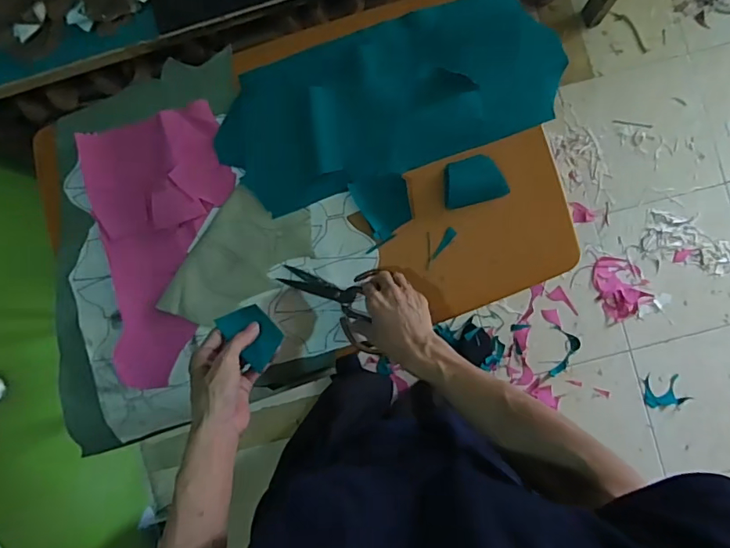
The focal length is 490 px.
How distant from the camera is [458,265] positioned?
28.10 inches

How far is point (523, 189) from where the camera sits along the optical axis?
2.308 feet

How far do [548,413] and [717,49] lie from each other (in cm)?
152.2

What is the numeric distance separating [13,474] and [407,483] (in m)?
1.06

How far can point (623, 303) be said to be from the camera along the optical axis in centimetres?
136.7

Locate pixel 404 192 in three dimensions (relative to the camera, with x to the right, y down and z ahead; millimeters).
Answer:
(58, -118, 709)

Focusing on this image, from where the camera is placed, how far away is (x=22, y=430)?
1.11 meters

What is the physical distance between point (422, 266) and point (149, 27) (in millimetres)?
635

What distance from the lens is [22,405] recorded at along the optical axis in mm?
1105

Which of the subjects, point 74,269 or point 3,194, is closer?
point 74,269

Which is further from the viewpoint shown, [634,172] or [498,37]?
[634,172]

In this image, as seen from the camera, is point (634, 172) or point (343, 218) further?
point (634, 172)

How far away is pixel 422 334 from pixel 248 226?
31.5cm

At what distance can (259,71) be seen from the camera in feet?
2.42

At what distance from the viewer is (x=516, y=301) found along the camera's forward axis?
4.580 feet

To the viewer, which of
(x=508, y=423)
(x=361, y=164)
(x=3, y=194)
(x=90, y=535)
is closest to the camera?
(x=508, y=423)

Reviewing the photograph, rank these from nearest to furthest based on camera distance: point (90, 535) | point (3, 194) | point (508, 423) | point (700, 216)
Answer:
point (508, 423)
point (3, 194)
point (90, 535)
point (700, 216)

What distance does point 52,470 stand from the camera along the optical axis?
45.33 inches

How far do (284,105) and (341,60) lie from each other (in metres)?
0.11

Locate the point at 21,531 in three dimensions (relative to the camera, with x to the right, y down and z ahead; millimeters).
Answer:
(-742, 557, 1101)

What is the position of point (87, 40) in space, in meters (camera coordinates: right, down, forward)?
(-0.480, -0.405, 0.874)

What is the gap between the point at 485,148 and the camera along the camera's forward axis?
701 mm

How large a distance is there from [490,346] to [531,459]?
96.9 centimetres
